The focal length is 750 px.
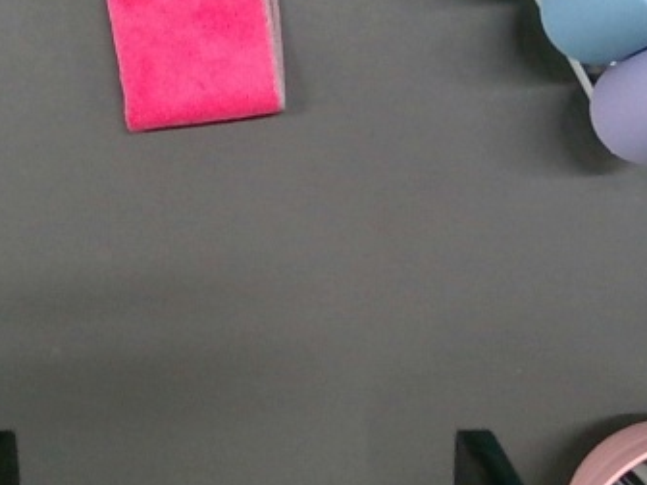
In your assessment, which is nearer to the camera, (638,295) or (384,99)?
(384,99)

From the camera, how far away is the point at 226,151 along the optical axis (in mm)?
578

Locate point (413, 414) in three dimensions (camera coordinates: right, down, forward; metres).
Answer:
(0.074, 0.143, 0.639)

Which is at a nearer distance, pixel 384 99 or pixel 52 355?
pixel 384 99

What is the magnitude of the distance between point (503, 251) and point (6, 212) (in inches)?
15.72

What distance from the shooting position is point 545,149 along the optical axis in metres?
0.590

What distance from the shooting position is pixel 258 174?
1.914 feet

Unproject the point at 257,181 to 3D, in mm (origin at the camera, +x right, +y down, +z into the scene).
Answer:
(-53, -48, 585)

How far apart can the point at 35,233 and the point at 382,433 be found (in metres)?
0.331

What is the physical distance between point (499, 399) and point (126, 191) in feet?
1.152

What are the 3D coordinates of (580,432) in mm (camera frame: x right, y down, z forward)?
(214, 158, 649)

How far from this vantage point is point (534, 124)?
585mm

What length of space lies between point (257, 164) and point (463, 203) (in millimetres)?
165

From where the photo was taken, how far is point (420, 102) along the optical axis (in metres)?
0.576

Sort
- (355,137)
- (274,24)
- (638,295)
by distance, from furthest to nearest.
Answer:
(638,295)
(355,137)
(274,24)

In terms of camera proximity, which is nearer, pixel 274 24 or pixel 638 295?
pixel 274 24

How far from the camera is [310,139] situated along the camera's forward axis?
1.899 ft

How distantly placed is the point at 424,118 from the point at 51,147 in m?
0.293

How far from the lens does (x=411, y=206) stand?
59.6 cm

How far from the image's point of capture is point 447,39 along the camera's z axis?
565 mm

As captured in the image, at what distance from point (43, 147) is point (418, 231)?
30.5 cm

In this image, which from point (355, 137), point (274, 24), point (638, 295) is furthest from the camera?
point (638, 295)

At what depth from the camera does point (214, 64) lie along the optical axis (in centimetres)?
53.8
